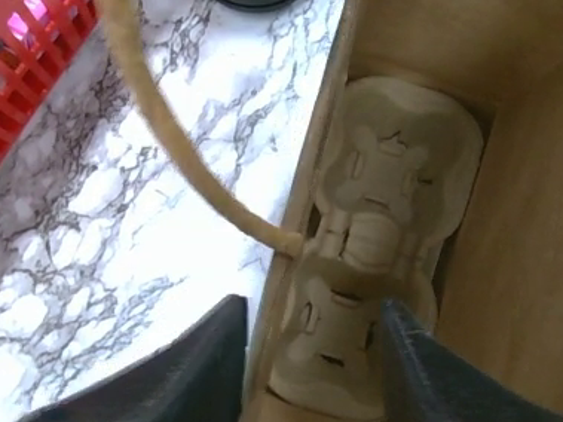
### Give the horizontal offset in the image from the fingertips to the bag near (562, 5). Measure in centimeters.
right: 10.4 cm

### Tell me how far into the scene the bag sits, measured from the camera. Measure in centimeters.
24.9 cm

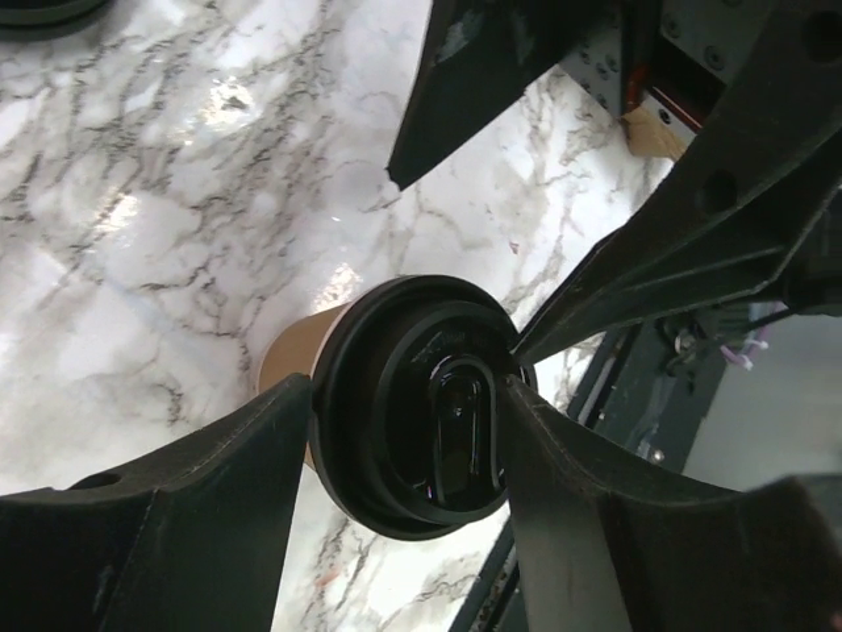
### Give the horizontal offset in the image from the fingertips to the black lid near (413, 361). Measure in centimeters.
right: 0.3 cm

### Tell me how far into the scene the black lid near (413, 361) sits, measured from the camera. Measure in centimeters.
15.1 cm

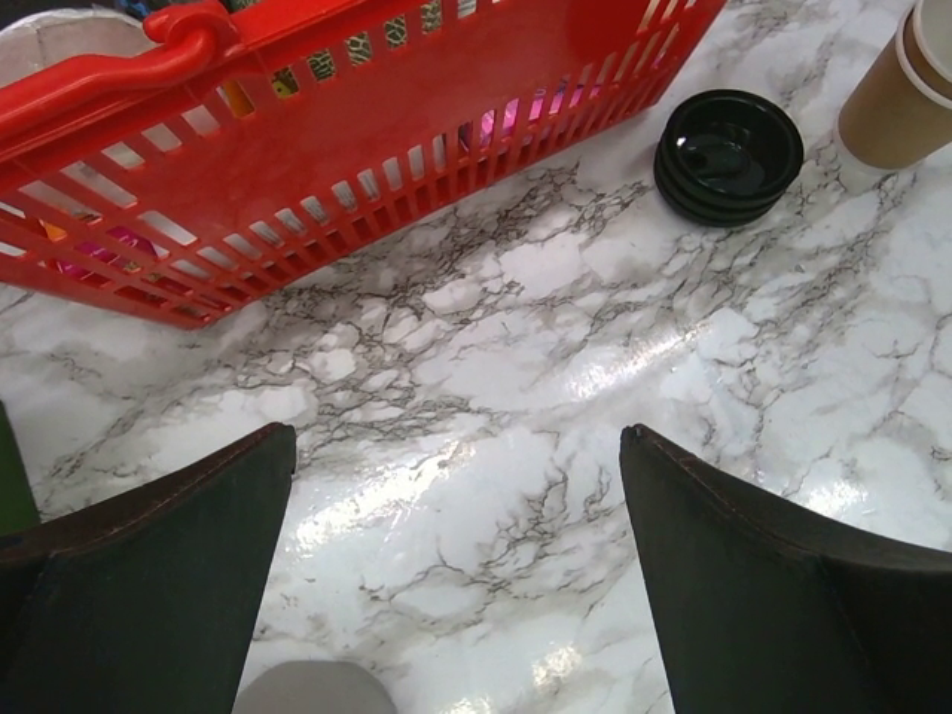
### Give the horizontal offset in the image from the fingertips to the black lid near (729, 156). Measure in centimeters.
right: 17.6 cm

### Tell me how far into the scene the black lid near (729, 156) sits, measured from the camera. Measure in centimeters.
39.4 cm

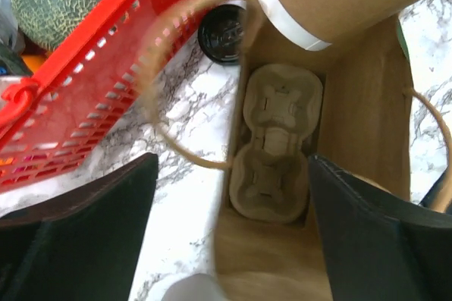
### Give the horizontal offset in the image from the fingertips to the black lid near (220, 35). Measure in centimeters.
left: 3.0 cm

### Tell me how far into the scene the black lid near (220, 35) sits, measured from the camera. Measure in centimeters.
44.8 cm

